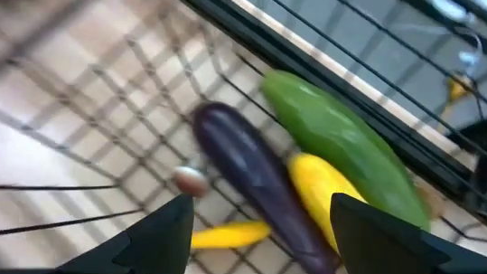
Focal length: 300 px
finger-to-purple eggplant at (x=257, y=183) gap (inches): 4
